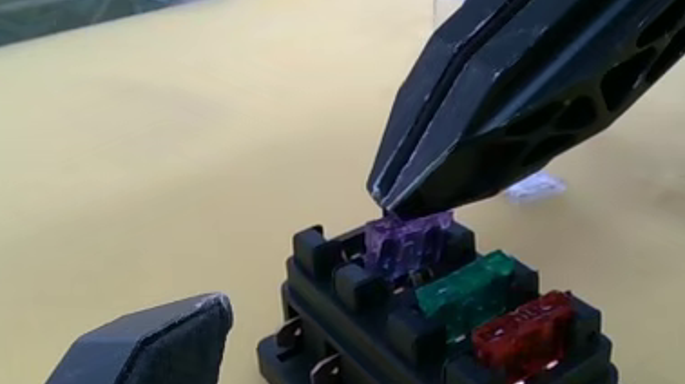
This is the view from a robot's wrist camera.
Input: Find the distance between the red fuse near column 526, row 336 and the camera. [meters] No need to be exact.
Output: Maybe 0.12 meters.
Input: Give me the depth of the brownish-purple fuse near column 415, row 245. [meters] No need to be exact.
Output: Close to 0.14 meters.
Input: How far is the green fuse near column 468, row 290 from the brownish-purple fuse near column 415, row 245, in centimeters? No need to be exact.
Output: approx 2 centimeters
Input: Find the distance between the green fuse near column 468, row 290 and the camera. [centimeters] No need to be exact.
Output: It's about 13 centimeters away.
